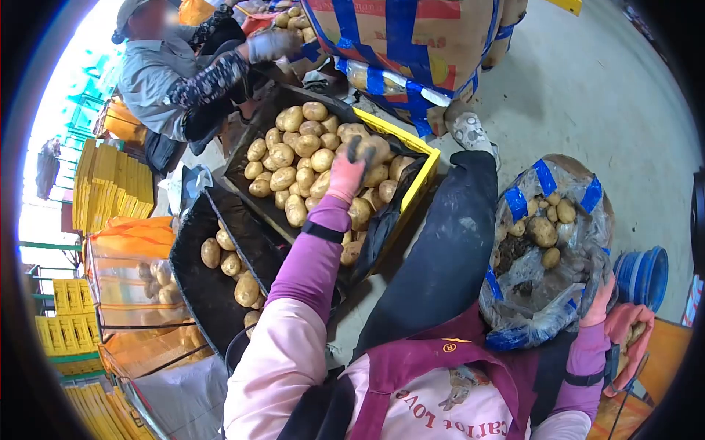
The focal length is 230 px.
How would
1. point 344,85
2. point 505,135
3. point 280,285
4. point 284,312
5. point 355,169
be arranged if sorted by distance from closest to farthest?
1. point 284,312
2. point 280,285
3. point 355,169
4. point 505,135
5. point 344,85

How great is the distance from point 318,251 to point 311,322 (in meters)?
0.13

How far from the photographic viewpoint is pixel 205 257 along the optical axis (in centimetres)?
61.0

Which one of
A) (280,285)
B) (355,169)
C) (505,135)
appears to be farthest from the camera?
(505,135)

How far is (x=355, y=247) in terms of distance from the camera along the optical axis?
23.20 inches

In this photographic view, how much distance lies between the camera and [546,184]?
40.0 centimetres

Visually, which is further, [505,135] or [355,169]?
[505,135]

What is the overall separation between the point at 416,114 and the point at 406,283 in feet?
1.57

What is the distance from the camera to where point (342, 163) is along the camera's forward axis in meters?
0.45

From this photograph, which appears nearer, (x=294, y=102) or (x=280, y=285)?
(x=280, y=285)

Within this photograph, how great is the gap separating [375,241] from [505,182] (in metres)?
0.50

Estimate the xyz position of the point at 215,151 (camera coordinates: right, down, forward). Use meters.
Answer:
(-0.802, -0.389, 0.983)

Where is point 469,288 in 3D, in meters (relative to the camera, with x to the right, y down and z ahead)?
(0.166, 0.102, 0.317)

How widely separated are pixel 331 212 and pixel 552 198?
2.112ft

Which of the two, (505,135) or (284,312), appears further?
(505,135)

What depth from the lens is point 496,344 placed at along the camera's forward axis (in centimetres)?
37.4

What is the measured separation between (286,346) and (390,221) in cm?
34.1

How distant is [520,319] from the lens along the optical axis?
1.252 feet

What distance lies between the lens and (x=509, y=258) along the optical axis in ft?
2.00

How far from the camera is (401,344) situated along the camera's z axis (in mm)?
289

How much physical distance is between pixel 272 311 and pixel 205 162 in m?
1.13

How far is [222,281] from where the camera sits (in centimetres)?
68.1

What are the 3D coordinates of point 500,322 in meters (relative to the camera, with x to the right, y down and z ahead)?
(0.299, 0.217, 0.393)
